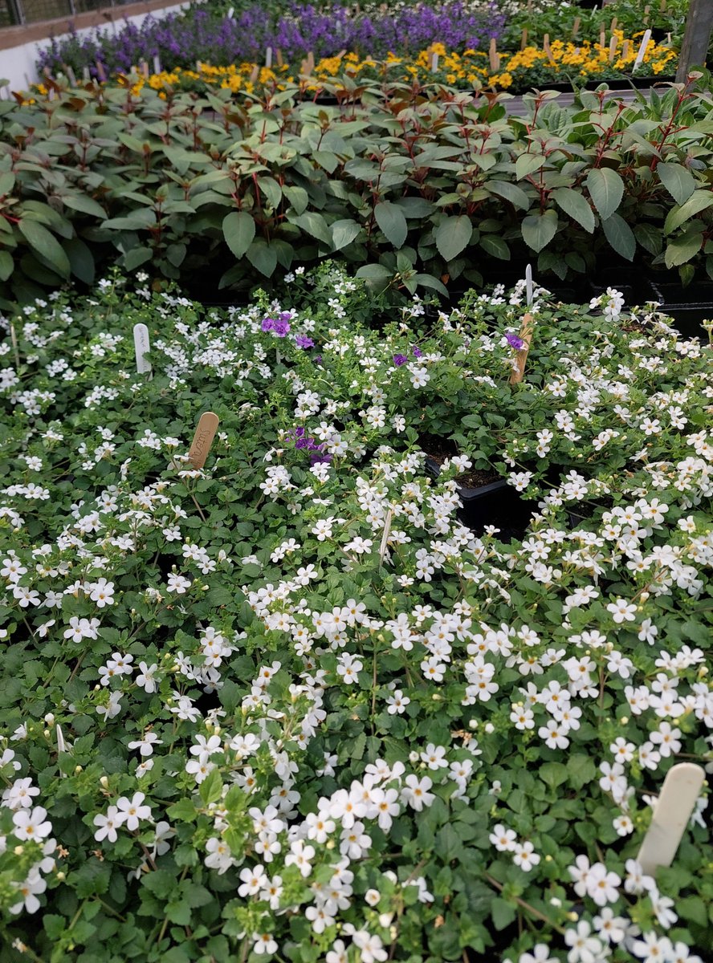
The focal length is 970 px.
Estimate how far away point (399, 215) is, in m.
1.062
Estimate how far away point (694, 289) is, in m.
1.079
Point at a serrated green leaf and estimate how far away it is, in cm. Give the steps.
Pixel: (45, 245)
Edge pixels: (21, 217), (68, 275)
Apparent size = sqrt((68 - 21)^2 + (275 - 217)^2) = 75 px
Real size: about 8.3 cm
Depth = focal length * real size / apparent size = 970 * 8.3 / 75 = 107.3 cm
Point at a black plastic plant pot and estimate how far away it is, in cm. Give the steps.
Pixel: (491, 506)
Edge pixels: (425, 470), (528, 524)
Apparent size = sqrt((528 - 425)^2 + (524 - 470)^2) = 116 px
Real size: about 10.1 cm
Depth = focal length * real size / apparent size = 970 * 10.1 / 116 = 84.5 cm
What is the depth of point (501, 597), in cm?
70.4
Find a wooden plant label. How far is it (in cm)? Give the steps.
Pixel: (670, 815)
Edge pixels: (646, 875), (692, 762)
Apparent size = sqrt((692 - 646)^2 + (875 - 762)^2) = 122 px
Real size: about 6.8 cm
Depth = focal length * real size / apparent size = 970 * 6.8 / 122 = 54.1 cm
